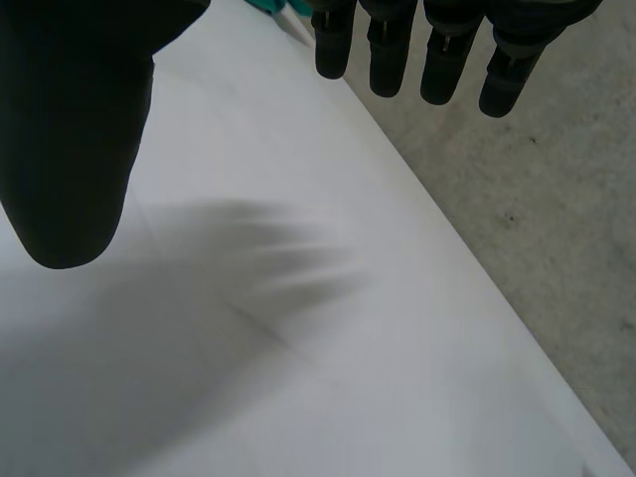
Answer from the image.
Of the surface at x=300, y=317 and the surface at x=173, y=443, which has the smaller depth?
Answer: surface at x=173, y=443
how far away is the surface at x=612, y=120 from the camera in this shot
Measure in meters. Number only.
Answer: 0.515
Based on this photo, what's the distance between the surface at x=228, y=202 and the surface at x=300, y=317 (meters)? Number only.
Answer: 0.081
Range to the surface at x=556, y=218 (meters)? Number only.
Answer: 0.555
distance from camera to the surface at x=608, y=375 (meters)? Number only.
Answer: 0.526
